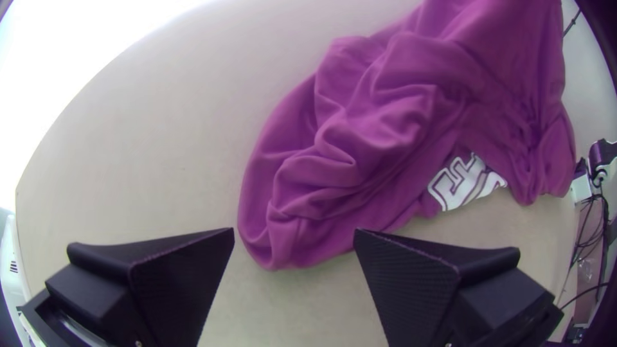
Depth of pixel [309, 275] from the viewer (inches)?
6 inches

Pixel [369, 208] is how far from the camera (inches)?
5 inches

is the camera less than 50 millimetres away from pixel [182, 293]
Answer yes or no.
no

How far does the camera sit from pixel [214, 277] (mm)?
87 millimetres

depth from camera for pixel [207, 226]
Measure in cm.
15 centimetres

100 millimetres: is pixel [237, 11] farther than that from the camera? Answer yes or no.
yes

